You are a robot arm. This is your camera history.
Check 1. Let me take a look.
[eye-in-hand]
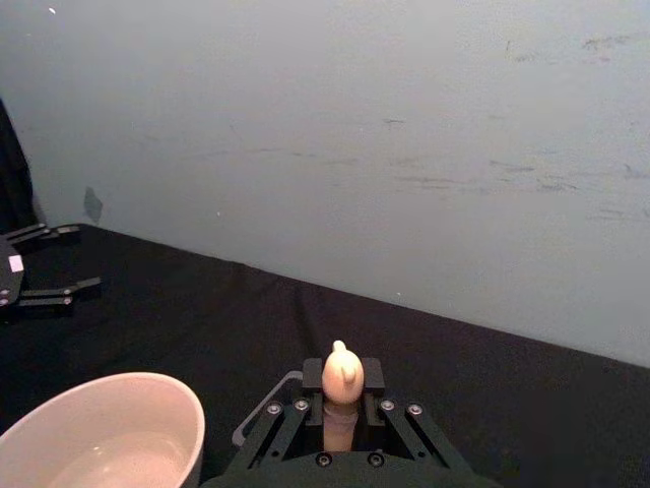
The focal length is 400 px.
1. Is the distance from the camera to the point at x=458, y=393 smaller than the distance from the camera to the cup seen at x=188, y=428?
no
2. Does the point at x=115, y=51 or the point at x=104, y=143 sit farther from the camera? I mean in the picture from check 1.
the point at x=104, y=143
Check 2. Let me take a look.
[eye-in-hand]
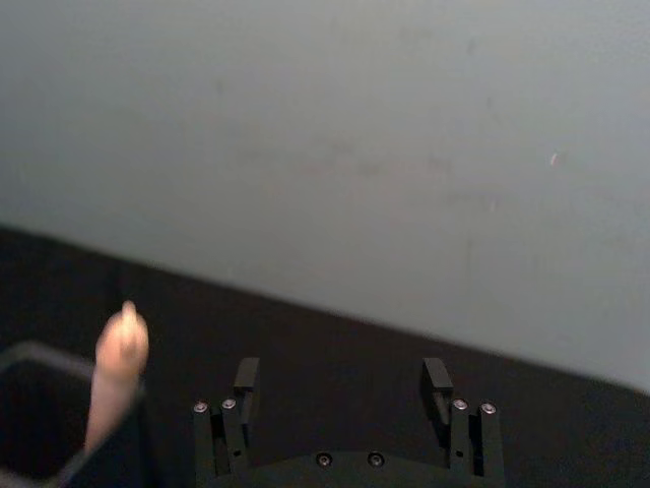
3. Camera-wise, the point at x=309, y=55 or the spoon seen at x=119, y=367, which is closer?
the spoon seen at x=119, y=367
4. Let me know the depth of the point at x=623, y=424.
35.0 centimetres
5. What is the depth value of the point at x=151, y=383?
32.7 centimetres
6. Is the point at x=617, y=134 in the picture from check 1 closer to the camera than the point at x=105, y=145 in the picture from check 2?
yes
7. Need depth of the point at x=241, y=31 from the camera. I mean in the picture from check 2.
36.4 centimetres
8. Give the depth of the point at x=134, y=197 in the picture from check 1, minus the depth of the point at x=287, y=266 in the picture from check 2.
23.9 centimetres
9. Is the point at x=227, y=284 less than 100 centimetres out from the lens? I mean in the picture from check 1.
yes
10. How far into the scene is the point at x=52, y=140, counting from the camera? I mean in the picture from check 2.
46.0 centimetres
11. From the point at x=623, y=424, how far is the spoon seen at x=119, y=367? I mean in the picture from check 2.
41.3 centimetres
